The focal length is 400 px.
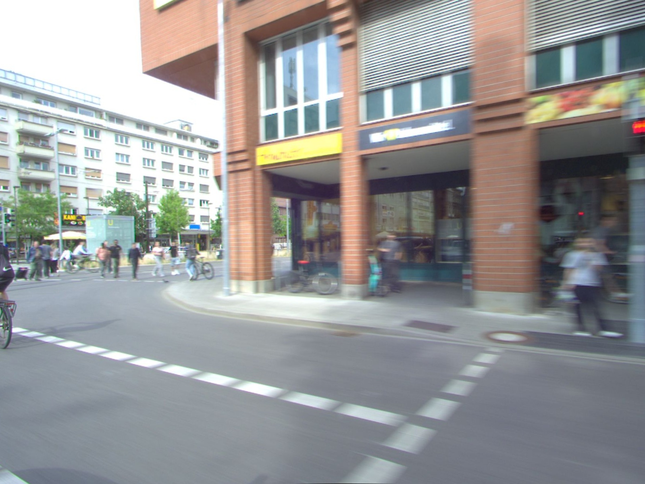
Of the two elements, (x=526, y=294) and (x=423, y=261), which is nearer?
(x=526, y=294)

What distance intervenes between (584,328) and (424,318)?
278cm

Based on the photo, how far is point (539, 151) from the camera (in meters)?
9.88

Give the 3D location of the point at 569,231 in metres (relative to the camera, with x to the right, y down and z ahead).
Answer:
(7.04, -0.29, 10.93)

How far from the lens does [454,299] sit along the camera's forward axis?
985 centimetres

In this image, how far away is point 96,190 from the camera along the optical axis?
58998 millimetres

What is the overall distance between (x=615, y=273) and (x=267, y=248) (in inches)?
360

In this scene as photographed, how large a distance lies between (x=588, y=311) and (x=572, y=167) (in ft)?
19.7

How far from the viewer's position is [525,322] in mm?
7344

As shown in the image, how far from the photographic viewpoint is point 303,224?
1621cm

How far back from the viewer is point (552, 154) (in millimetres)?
10279

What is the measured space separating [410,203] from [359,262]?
4294mm

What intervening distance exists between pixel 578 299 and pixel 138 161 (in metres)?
67.8

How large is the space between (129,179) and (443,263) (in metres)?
61.1

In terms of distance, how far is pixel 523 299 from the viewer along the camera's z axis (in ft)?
25.7

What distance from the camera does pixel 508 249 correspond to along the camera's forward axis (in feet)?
26.2

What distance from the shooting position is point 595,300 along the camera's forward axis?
631 centimetres

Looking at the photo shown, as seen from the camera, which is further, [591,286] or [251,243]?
[251,243]

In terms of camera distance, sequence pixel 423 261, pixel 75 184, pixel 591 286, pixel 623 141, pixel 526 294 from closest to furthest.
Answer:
pixel 591 286 → pixel 526 294 → pixel 623 141 → pixel 423 261 → pixel 75 184

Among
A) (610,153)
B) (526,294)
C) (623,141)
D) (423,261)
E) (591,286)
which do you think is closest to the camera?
(591,286)

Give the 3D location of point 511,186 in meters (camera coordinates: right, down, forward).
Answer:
(3.89, -1.09, 7.97)

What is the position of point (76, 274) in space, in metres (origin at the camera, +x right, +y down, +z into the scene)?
(-12.86, 1.68, 21.50)
